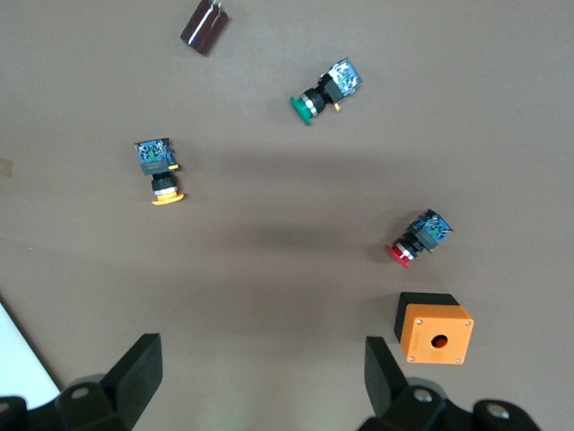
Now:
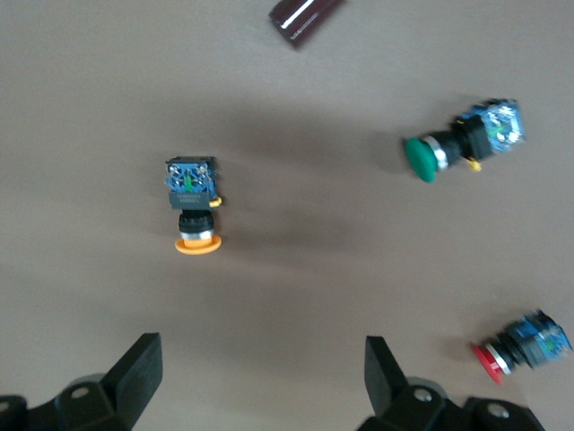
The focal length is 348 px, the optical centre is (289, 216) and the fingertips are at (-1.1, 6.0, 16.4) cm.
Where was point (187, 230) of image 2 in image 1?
[158, 188]
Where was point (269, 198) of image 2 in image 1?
[211, 160]
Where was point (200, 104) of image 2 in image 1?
[152, 104]
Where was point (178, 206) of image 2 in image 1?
[148, 173]
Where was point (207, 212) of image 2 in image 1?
[169, 174]
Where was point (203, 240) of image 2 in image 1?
[170, 193]
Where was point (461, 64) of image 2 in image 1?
[313, 43]
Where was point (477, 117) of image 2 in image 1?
[327, 74]
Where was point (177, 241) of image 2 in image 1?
[152, 198]
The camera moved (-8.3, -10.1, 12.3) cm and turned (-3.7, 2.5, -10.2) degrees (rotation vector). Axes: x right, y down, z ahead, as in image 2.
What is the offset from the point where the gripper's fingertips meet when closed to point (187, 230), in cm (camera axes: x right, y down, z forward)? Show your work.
In image 1: (158, 188)
Lens distortion: small
Without the rotation = (158, 188) rotated by (3.7, -2.5, 10.2) degrees = (148, 140)
Shift in y = 140 - 230 = -90 px
Pixels from centre = 140 - 216 = -76 px
Depth = (focal length · move down - pixels from centre · move ahead) / shift = (348 · (-10.1) - (-76) · 12.3) / (-90) = (-3514.8 - (-934.8)) / (-90) = -2580 / (-90) = 28.7 cm
Right of the camera = (x - centre x) · depth / focal length = (187 - 289) · 28.7 / 348 = -8.4 cm
Down from the camera = (y - centre y) · depth / focal length = (230 - 216) · 28.7 / 348 = 1.2 cm
From the fingertips = (right, down, depth) - fingertips = (-8.4, 1.2, 28.7) - (-1.1, 6.0, 16.4) = (-7.3, -4.8, 12.3) cm
Would the fingertips close on that exact spot? no
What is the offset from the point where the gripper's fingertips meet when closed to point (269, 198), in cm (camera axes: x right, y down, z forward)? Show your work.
In image 1: (211, 160)
Lens distortion: small
Without the rotation = (211, 160) rotated by (3.7, -2.5, 10.2) degrees = (207, 121)
Shift in y = 121 - 198 = -77 px
Pixels from centre = 121 - 216 = -95 px
Depth = (focal length · move down - pixels from centre · move ahead) / shift = (348 · (-10.1) - (-95) · 12.3) / (-77) = (-3514.8 - (-1168.5)) / (-77) = -2346.3 / (-77) = 30.5 cm
Right of the camera = (x - centre x) · depth / focal length = (269 - 289) · 30.5 / 348 = -1.8 cm
Down from the camera = (y - centre y) · depth / focal length = (198 - 216) · 30.5 / 348 = -1.6 cm
From the fingertips = (right, down, depth) - fingertips = (-1.8, -1.6, 30.5) - (-1.1, 6.0, 16.4) = (-0.7, -7.6, 14.1) cm
Would the fingertips close on that exact spot? no
